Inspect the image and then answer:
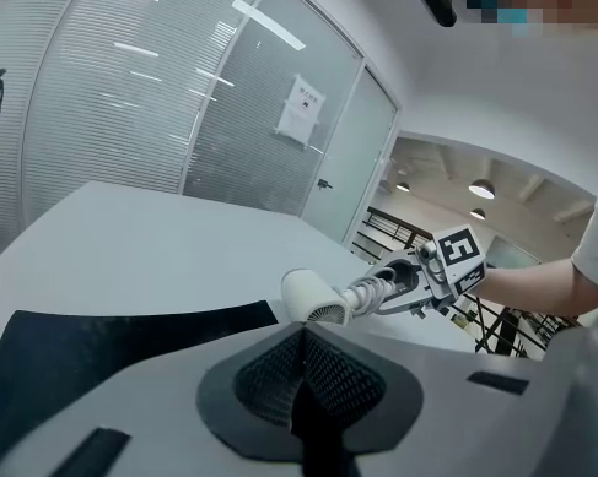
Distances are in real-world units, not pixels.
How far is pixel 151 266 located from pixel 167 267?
1.11 inches

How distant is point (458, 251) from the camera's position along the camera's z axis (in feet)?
0.72

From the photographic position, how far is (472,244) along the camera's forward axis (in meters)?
0.21

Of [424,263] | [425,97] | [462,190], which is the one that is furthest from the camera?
[462,190]

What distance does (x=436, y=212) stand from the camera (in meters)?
4.26

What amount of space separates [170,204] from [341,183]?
5.603 feet

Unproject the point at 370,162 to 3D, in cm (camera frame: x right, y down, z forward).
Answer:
(86.2, -92.3, 205.5)

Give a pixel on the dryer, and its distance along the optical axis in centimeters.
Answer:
(313, 296), 23.4 centimeters

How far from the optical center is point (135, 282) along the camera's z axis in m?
0.23

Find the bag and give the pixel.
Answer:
(98,347)

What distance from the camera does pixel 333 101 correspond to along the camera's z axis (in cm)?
138.9

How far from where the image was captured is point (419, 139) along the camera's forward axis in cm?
201.5

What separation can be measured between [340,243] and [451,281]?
2186 millimetres

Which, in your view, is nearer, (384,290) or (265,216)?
(384,290)

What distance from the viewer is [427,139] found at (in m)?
1.90

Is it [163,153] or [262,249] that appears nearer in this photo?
[262,249]

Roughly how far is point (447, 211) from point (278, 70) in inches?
200.75

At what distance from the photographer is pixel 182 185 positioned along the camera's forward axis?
3.453 ft

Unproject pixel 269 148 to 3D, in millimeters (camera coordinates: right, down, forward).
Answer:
(-224, -670, 1293)
